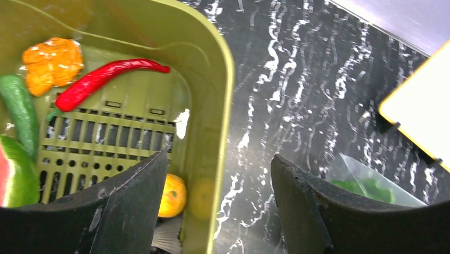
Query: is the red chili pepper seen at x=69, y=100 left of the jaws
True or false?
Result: true
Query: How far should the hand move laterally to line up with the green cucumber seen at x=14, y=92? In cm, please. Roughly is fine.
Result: 25 centimeters left
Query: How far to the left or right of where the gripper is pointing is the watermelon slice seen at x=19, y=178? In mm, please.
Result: 215 millimeters left
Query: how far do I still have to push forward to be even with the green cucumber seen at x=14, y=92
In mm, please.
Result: about 126 millimeters
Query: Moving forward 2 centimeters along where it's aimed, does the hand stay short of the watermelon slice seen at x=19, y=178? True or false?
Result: true
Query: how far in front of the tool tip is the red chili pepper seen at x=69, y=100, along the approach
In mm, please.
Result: about 133 millimeters
